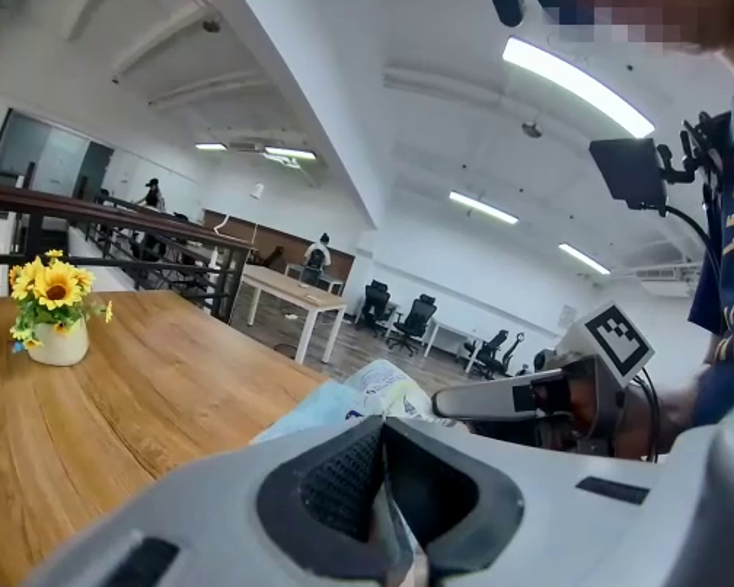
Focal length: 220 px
How much farther the spot at (463, 162) is than the spot at (284, 294) from the camera: 1.5m.
How much farther the spot at (249, 127) is than the spot at (562, 372) from the camera: 3.9m.
The spot at (372, 249) appears at a camera distance of 4.9m.
